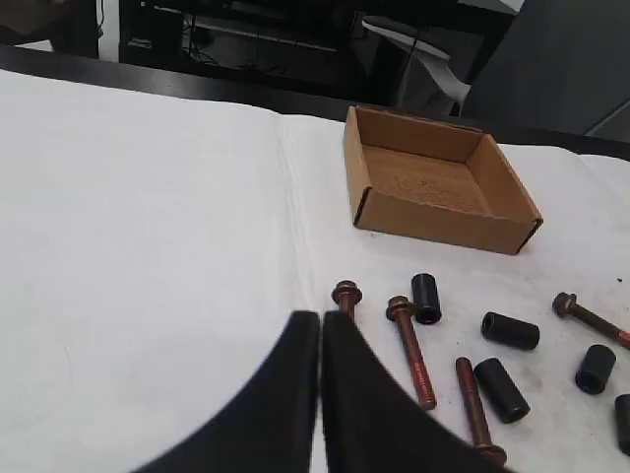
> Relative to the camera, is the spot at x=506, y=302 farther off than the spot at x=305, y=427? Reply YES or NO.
YES
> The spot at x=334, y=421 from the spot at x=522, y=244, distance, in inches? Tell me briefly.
14.5 in or so.
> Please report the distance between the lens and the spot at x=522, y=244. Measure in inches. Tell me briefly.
The spot at x=522, y=244 sits about 16.3 in away.
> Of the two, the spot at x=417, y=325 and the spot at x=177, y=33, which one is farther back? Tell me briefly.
The spot at x=177, y=33, I'd say.
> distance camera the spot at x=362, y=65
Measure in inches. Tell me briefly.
99.6 in or so.
